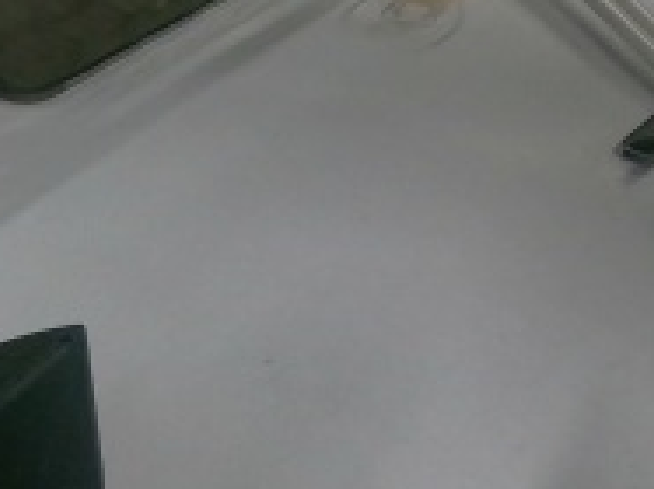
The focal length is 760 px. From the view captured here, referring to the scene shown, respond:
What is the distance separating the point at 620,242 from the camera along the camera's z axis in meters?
0.194

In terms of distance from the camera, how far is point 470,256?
0.613 ft

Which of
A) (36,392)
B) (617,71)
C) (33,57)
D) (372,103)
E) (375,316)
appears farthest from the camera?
(617,71)

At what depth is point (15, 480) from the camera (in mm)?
71

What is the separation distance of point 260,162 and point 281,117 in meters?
0.022

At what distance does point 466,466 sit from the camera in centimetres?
14.5

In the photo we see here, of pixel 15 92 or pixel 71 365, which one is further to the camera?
pixel 15 92

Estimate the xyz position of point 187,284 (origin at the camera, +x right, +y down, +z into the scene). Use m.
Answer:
(-0.031, 0.009, 0.174)

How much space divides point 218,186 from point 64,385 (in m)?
0.124

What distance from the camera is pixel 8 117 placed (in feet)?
0.699

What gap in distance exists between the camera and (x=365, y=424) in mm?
150

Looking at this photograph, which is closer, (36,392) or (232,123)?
(36,392)

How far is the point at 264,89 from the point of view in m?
0.232

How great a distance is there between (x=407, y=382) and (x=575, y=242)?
2.60 inches

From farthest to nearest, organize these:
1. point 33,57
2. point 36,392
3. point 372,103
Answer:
point 372,103, point 33,57, point 36,392

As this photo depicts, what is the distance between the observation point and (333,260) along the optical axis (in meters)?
0.183

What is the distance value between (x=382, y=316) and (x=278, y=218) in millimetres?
40

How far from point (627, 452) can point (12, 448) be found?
12.2cm

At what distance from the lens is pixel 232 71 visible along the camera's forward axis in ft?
0.779

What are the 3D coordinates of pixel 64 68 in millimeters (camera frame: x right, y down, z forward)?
(-72, -48, 220)

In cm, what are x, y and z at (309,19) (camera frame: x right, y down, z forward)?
(-0.5, -7.6, 26.3)

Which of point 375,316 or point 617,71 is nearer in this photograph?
point 375,316

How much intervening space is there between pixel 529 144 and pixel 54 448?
0.177 meters
